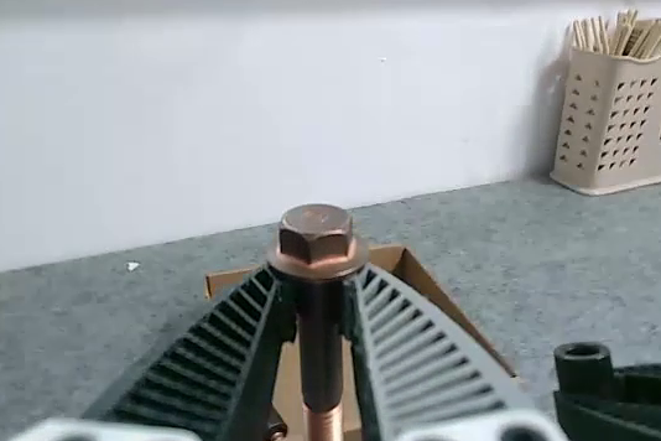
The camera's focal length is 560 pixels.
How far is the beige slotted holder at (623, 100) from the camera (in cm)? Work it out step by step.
Actual span ≈ 15.6 cm
Opposite edges: (615, 191), (637, 60)
Apparent span = √((637 − 615)² + (191 − 60)²) = 133 px
Depth = focal length × actual span / apparent span = 560 × 15.6 / 133 = 65.7 cm
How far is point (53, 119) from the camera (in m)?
0.453
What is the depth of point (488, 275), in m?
0.499
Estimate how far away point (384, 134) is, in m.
0.598
